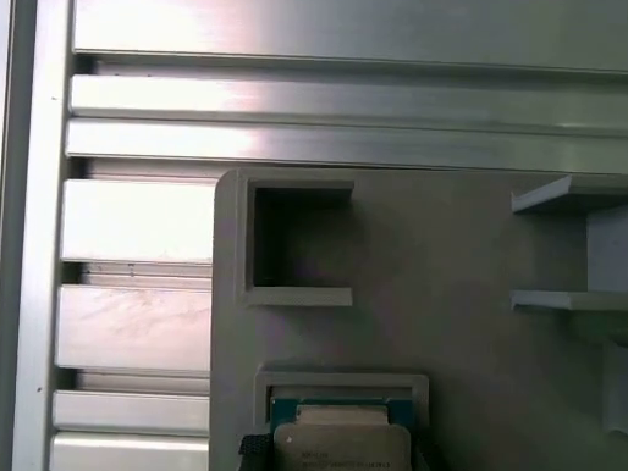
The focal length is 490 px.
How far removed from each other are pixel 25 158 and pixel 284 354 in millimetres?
124

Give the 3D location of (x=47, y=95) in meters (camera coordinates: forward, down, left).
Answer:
(0.186, -0.053, 0.102)

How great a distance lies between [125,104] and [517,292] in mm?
161

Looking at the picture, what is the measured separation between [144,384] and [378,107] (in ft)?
0.448

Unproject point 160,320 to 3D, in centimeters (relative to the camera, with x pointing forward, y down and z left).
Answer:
(17.9, 3.2, 5.7)

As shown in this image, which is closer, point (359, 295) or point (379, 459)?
point (379, 459)

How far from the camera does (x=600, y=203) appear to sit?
0.499 ft

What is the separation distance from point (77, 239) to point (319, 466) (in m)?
0.120

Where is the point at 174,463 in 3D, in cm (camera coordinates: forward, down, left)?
(17.4, 8.4, 5.2)

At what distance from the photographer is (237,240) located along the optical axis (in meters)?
0.136

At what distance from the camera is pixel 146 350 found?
17.8 cm

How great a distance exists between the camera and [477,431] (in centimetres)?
16.9

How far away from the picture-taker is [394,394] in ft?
0.523

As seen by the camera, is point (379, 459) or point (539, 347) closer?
point (379, 459)

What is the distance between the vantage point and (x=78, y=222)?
0.182 metres

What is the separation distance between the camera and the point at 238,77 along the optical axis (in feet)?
0.619

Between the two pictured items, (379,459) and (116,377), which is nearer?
(379,459)

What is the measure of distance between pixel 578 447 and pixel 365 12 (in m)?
0.179

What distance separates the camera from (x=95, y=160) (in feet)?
0.613

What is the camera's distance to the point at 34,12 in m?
0.190

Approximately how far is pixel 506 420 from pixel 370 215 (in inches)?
3.46
